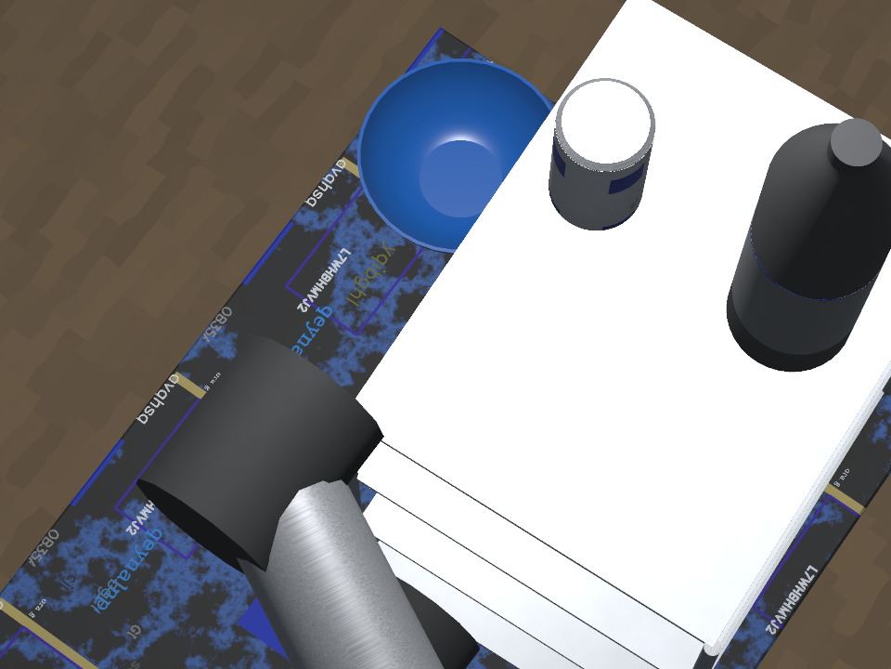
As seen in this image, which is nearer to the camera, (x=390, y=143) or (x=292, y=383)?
(x=292, y=383)

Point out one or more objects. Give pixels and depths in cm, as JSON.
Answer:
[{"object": "bottle", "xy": [813, 246], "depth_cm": 164.0}, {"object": "bowl", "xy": [445, 146], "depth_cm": 240.6}]

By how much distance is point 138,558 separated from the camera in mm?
2296

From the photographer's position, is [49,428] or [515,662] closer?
[515,662]

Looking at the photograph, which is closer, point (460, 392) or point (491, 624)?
point (460, 392)

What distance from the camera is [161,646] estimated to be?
2.274 m

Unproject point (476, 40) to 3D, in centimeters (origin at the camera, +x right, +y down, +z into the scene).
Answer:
(3.8, -36.4, 338.0)

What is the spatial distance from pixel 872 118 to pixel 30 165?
3.387 ft

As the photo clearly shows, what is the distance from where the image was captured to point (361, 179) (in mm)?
2335

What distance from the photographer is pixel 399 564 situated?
229.0 cm

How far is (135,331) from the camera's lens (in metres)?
3.263

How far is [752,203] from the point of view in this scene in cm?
190.1

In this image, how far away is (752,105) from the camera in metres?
1.924

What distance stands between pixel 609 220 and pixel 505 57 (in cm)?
152.4

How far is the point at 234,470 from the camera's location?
1.627 metres

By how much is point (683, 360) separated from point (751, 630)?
48.2cm

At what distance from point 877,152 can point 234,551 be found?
45.2 cm

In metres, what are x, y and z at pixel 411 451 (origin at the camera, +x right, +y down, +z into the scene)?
(-0.023, 0.079, 1.846)
